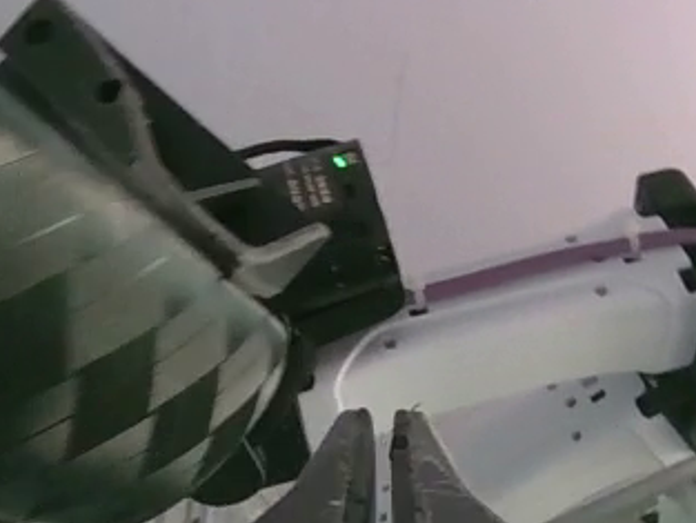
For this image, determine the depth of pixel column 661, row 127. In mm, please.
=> 773 mm
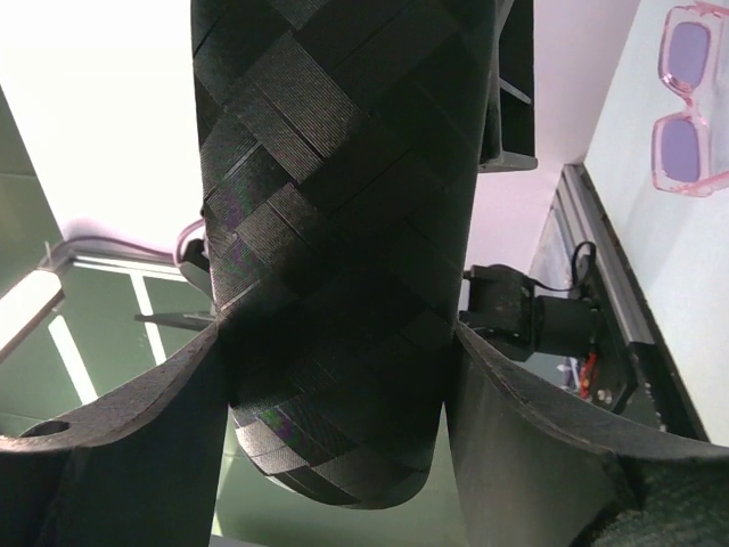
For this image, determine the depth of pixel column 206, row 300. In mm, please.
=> 993 mm
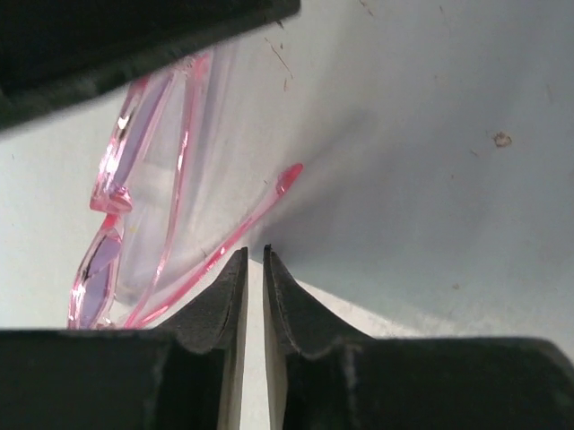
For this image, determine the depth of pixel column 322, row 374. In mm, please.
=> 41 mm
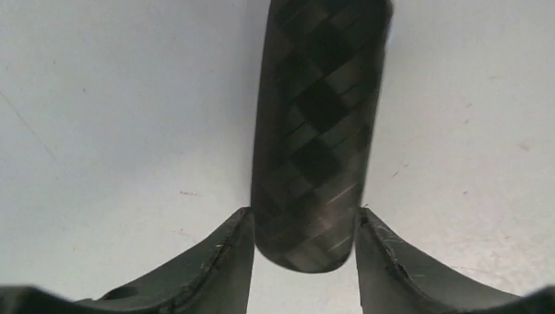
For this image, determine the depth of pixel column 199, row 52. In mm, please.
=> 247 mm
